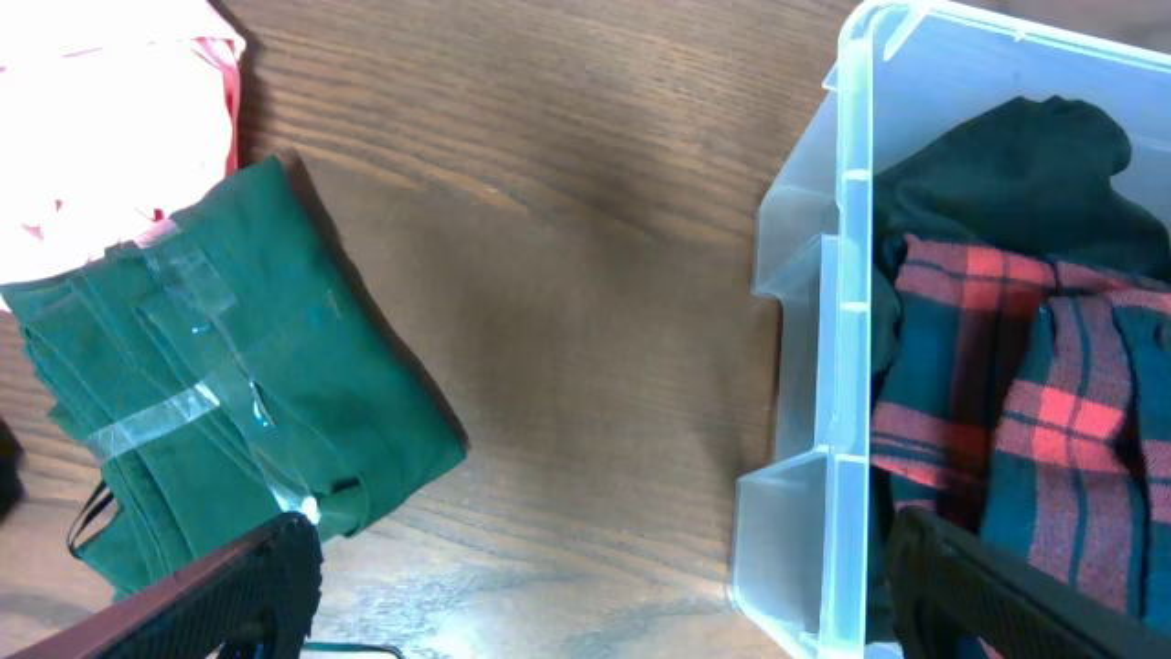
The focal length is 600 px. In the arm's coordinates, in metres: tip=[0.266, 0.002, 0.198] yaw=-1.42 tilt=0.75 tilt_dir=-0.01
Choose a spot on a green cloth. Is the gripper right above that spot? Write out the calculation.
Green cloth: at (222, 308)
Spot straight below the gripper: (523, 514)
Gap right in the image ≈ -0.134 m
Gap up in the image ≈ 0.083 m
Image right, in the arm's axes = (cos(yaw), sin(yaw)) = (cos(-1.42), sin(-1.42)) = (0.150, -0.989)
Image up, in the arm's axes = (-sin(yaw), cos(yaw)) = (0.989, 0.150)
Move = gap right × image right + gap up × image up = -0.134 × (0.150, -0.989) + 0.083 × (0.989, 0.150) = (0.062, 0.145) m
Target = tip + move = (0.266, 0.002) + (0.062, 0.145) = (0.328, 0.147) m
Distance to move = √(0.062² + 0.145²) = 0.158 m
Lined up (within 0.02 m)? 0.158 ≥ 0.02, so no
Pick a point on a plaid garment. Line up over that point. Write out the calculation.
Plaid garment: at (1021, 420)
Spot straight below the gripper: (523, 514)
Gap right in the image ≈ 0.170 m
Gap up in the image ≈ 0.035 m
Image right, in the arm's axes = (cos(yaw), sin(yaw)) = (cos(-1.42), sin(-1.42)) = (0.150, -0.989)
Image up, in the arm's axes = (-sin(yaw), cos(yaw)) = (0.989, 0.150)
Move = gap right × image right + gap up × image up = 0.170 × (0.150, -0.989) + 0.035 × (0.989, 0.150) = (0.060, -0.163) m
Target = tip + move = (0.266, 0.002) + (0.060, -0.163) = (0.326, -0.161) m
Distance to move = √(0.060² + (-0.163)²) = 0.174 m
Lined up before the move (within 0.02 m)? 0.174 ≥ 0.02, so no
